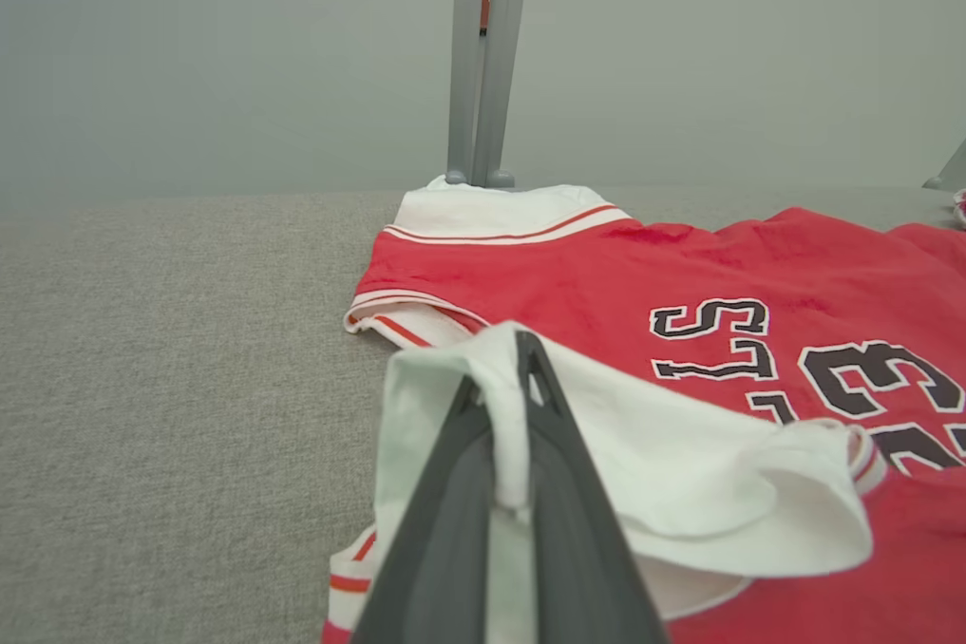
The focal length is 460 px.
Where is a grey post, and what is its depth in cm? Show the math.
Location: (478, 90)
Endpoints: (450, 87), (511, 91)
Size in pixels = √((511 − 450)² + (91 − 87)²) = 61 px
True size ≈ 7.8 cm
Distance = focal length × true size ÷ size in pixels = 460 × 7.8 ÷ 61 = 58.8 cm
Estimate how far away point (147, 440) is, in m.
0.165
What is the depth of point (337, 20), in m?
0.489
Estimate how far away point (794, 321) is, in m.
0.240
